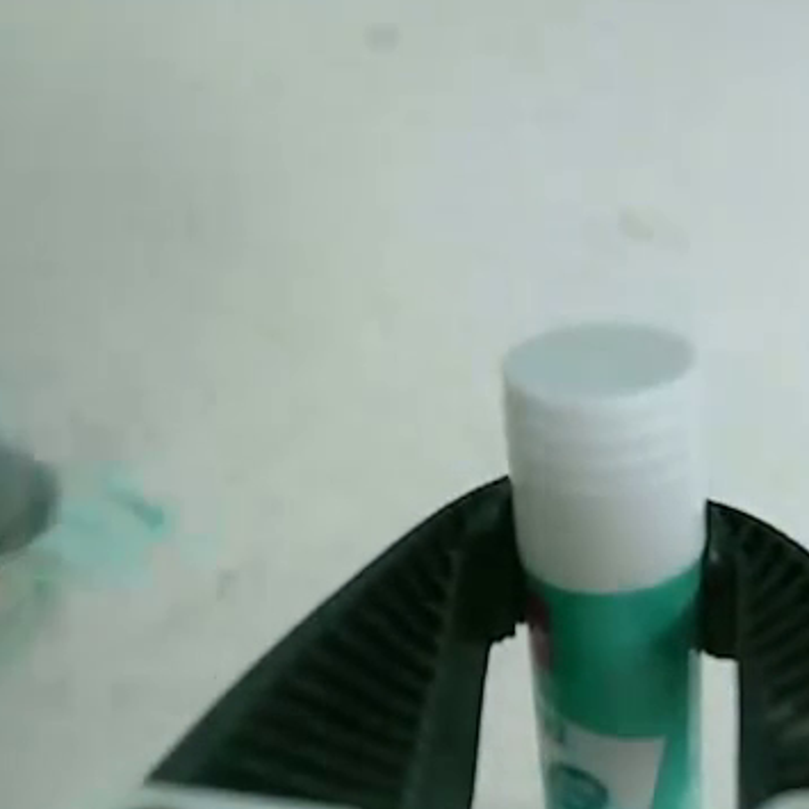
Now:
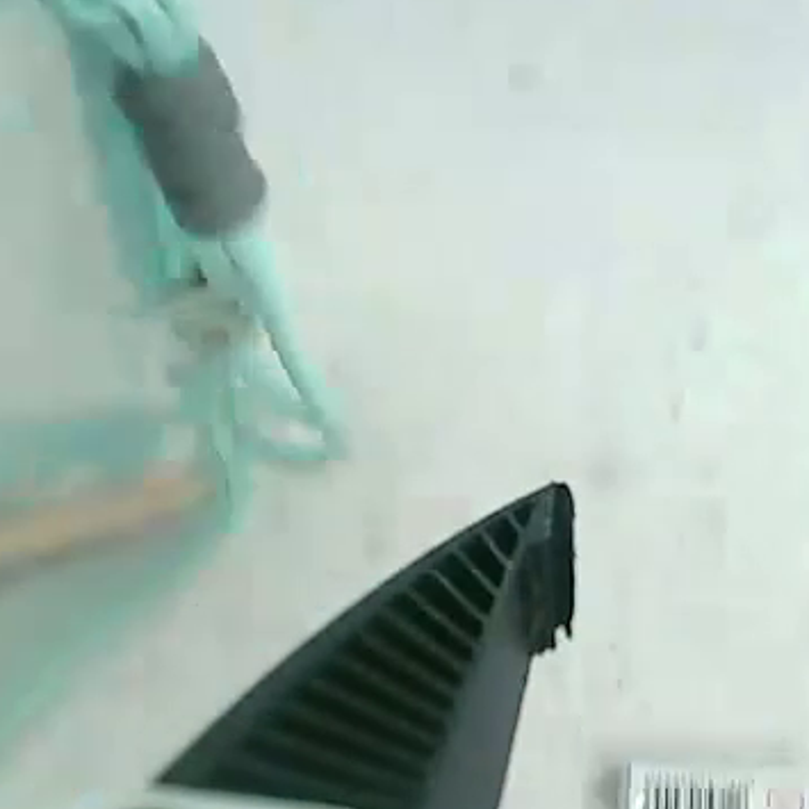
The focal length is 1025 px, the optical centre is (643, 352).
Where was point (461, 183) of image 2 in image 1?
[317, 163]
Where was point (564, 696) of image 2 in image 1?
hidden
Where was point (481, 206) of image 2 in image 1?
[339, 192]
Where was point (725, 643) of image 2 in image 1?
hidden
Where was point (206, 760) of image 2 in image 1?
on the gripper
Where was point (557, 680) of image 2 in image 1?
hidden
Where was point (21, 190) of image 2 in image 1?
out of view
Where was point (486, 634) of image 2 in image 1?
on the gripper
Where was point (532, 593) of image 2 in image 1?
on the gripper
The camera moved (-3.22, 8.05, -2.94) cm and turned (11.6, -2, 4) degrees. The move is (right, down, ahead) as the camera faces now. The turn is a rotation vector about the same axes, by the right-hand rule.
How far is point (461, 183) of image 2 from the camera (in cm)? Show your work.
In image 1: (317, 163)
Lens distortion: small
Without the rotation = (317, 163) rotated by (-11.6, 2, -4) degrees = (355, 395)
Disparity in y = 395 - 183 = 212 px
Pixels from centre = 395 - 352 = 43 px
Depth = (focal length * move down - pixels from centre * move ahead) / disparity = (1025 * 8.05 - 43 * (-2.94)) / 212 = (8251.25 - (-126.42)) / 212 = 8377.67 / 212 = 39.5 cm
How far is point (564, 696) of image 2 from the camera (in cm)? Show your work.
In image 1: hidden, so can't triangulate
Depth by eye: about 31.1 cm
